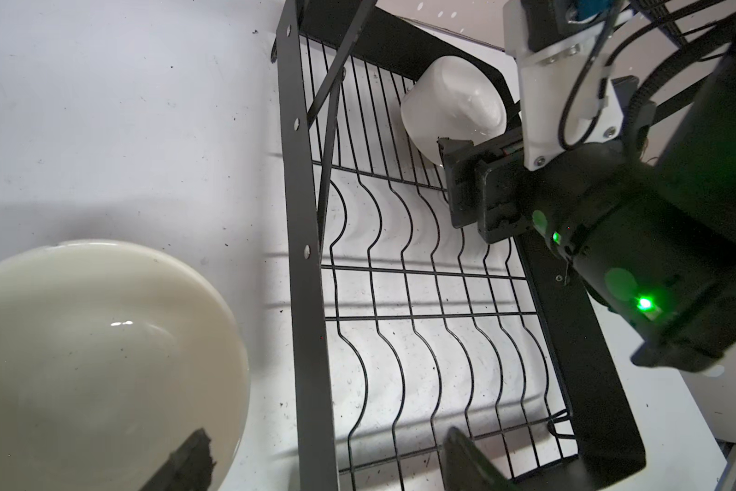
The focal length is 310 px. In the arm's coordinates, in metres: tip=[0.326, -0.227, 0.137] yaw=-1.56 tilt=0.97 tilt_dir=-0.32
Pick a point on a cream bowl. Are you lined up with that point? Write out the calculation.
Cream bowl: pixel (61, 377)
Going straight down, the gripper lands at: (238, 431)
Offset right in the picture ≈ -0.093 m
Offset up in the picture ≈ 0.025 m
Picture right, in the arm's axes = (cos(yaw), sin(yaw)) = (cos(-1.56), sin(-1.56)) = (0.011, -1.000)
Picture up, in the arm's axes = (-sin(yaw), cos(yaw)) = (1.000, 0.011)
Move = offset right × picture right + offset up × picture up = -0.093 × (0.011, -1.000) + 0.025 × (1.000, 0.011) = (0.024, 0.093) m
Goal = tip + move = (0.326, -0.227) + (0.024, 0.093) = (0.350, -0.134) m
Distance to move = √(0.024² + 0.093²) = 0.096 m
Lined up (within 0.02 m)? 0.096 ≥ 0.02, so no
